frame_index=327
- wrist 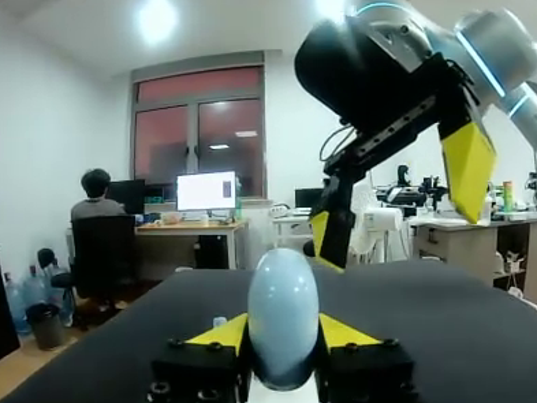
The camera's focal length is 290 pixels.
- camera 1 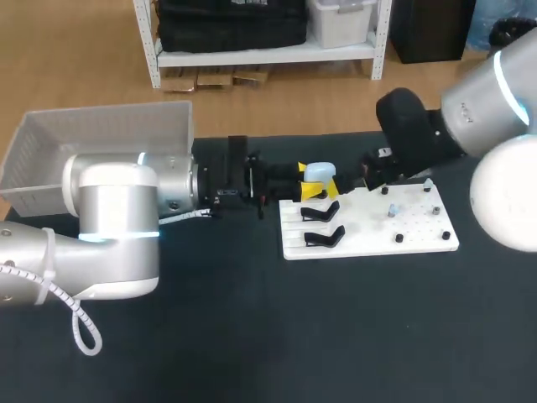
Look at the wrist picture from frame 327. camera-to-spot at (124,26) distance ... 2.01 m
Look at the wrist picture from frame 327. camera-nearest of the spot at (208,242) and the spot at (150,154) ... the spot at (208,242)
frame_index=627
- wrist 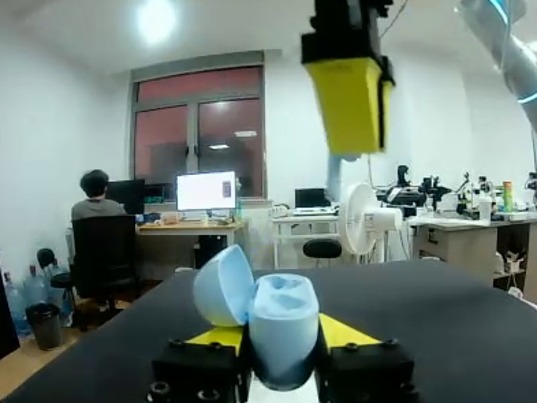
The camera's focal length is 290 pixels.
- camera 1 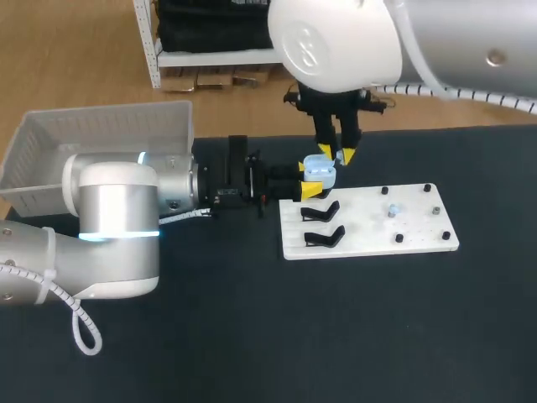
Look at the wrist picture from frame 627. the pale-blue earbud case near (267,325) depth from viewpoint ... 0.09 m
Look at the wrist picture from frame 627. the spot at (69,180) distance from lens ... 2.25 m
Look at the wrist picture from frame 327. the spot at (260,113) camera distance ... 2.81 m
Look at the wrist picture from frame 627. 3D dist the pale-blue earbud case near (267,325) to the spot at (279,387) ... 0.03 m
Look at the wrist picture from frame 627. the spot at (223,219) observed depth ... 2.22 m
